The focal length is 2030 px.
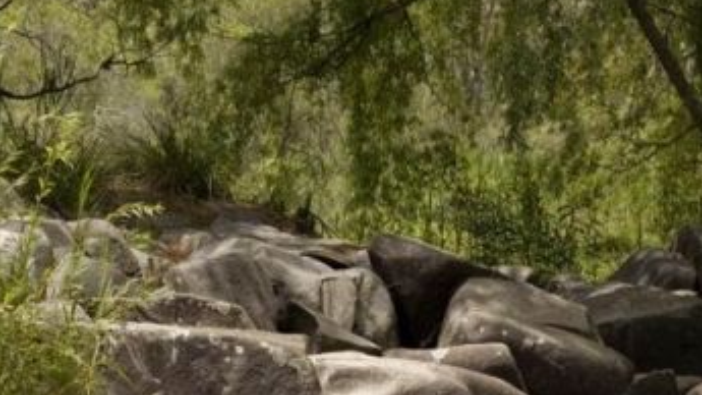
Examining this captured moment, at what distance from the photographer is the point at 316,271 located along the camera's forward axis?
1600 cm

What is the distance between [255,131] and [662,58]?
431 centimetres

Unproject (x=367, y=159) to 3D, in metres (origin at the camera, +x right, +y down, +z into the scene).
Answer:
(0.17, -0.40, 21.38)

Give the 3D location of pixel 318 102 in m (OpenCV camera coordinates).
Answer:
(-0.34, -0.99, 21.30)

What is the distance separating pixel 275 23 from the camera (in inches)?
933

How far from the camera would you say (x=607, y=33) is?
70.6ft

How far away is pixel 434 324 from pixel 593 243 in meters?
6.55

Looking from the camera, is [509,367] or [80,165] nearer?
[509,367]

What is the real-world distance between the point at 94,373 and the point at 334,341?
13.5 feet

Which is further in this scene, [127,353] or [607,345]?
[607,345]

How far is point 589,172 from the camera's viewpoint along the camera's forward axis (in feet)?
72.8

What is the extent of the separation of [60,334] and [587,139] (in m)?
13.0

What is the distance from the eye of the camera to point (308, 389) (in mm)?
11825

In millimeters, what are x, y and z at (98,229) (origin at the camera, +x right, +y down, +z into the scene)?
(-1666, 208, 13417)

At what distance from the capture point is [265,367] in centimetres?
1176

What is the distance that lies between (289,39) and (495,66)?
253 centimetres

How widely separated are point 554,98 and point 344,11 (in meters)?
2.39

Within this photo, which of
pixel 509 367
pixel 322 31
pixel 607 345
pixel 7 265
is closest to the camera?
pixel 7 265

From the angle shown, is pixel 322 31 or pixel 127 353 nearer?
pixel 127 353

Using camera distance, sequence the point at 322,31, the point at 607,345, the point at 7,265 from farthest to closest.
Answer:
1. the point at 322,31
2. the point at 607,345
3. the point at 7,265

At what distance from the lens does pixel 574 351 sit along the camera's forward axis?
592 inches

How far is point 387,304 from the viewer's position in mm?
16155

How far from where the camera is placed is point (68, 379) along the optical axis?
10.1 meters
